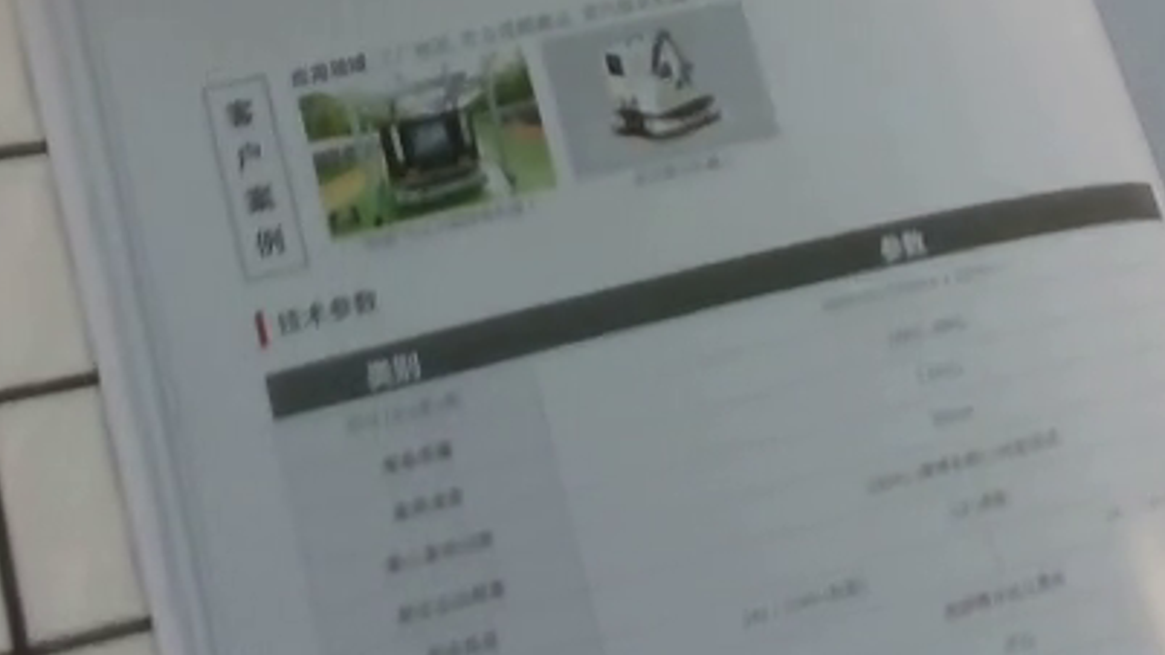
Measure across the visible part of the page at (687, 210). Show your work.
True span ≈ 21.6 cm
Opposite edges: (104, 339), (1132, 113)
Span in pixels = √((1132 - 104)² + (339 - 113)²) = 1053 px
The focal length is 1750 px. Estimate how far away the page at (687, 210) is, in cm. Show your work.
Depth = focal length · true span / span in pixels = 1750 · 21.6 / 1053 = 35.9 cm
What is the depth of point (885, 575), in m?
0.328
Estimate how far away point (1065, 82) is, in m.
0.375
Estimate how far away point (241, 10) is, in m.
0.342
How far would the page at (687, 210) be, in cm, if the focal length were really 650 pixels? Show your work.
Depth = focal length · true span / span in pixels = 650 · 21.6 / 1053 = 13.3 cm
